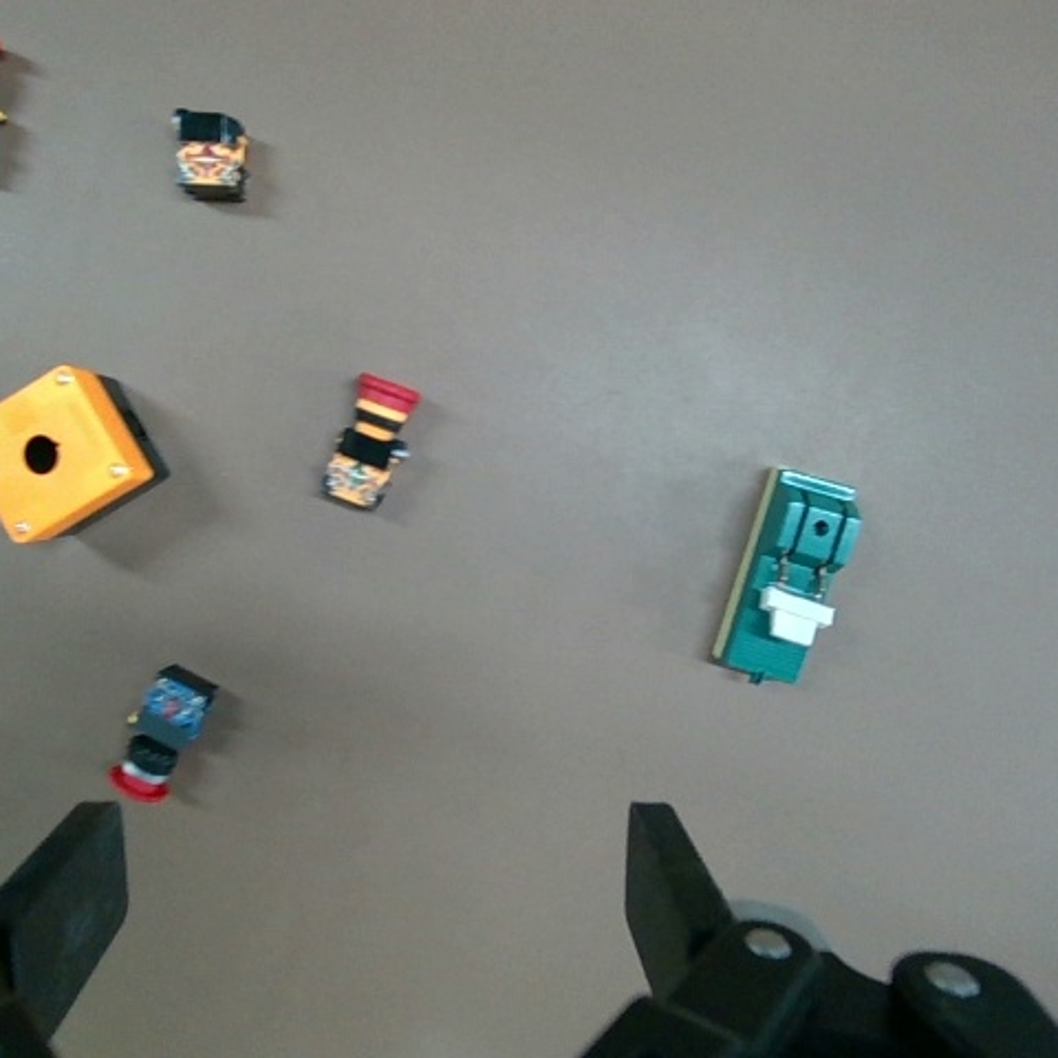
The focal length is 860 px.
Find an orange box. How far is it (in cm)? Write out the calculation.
Pixel: (60, 452)
Opposite edges: (22, 389), (96, 517)
Span in pixels = sqrt((96 - 22)^2 + (517 - 389)^2) = 148 px
Physical span ≈ 7.9 cm
Distance from the camera = focal length * physical span / span in pixels = 860 * 7.9 / 148 = 45.9 cm
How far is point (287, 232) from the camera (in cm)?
51.3
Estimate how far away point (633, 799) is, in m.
0.531
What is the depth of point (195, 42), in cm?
50.7
